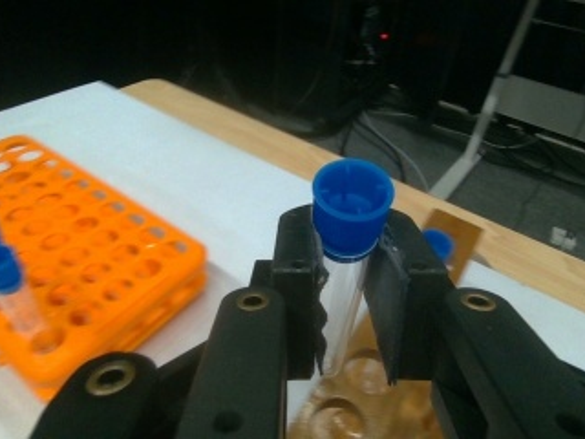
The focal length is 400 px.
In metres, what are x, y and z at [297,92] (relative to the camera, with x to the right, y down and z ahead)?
(0.019, -0.507, 1.582)

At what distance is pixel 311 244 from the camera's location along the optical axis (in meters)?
0.081

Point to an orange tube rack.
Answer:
(53, 247)

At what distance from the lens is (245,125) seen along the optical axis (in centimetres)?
55.6

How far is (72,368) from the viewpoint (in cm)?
21.6

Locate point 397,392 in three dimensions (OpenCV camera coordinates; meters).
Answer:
(0.046, 0.075, 0.171)

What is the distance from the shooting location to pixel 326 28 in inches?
55.25

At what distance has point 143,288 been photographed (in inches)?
9.82

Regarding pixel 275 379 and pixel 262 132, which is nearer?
pixel 275 379

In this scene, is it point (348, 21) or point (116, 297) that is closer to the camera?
point (116, 297)

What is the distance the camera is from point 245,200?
0.399 metres

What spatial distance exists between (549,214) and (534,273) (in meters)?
1.289

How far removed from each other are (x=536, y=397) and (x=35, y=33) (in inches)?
53.06

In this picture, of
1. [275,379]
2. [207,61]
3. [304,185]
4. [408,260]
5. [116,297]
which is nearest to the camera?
[275,379]

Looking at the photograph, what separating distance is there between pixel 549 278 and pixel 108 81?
4.561 ft

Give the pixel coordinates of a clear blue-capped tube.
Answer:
(350,238)

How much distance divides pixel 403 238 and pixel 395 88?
2157 millimetres

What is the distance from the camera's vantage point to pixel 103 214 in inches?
11.76

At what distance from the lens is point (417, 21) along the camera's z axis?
171.5 cm
